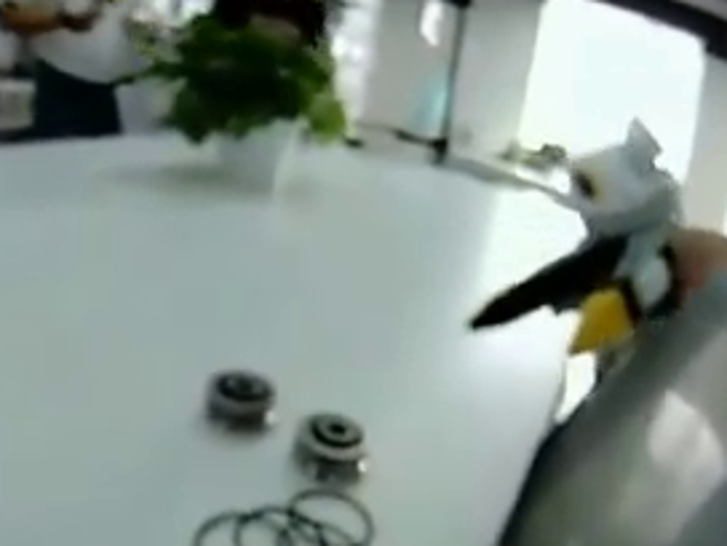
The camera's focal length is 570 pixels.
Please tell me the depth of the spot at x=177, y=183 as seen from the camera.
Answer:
Approx. 91.1 centimeters.
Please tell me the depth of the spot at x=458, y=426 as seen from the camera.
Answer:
Approx. 37.9 centimeters.
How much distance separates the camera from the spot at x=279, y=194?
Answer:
Approx. 97.2 centimeters.
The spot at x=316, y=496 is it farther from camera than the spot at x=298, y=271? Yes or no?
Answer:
No.
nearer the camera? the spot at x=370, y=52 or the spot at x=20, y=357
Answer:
The spot at x=20, y=357.
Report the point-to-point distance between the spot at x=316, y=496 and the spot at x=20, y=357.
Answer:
Approx. 21.5 centimeters.
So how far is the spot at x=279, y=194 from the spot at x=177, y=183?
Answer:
Approx. 17.3 centimeters.
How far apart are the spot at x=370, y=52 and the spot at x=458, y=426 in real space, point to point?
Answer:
Approx. 517.4 centimeters.
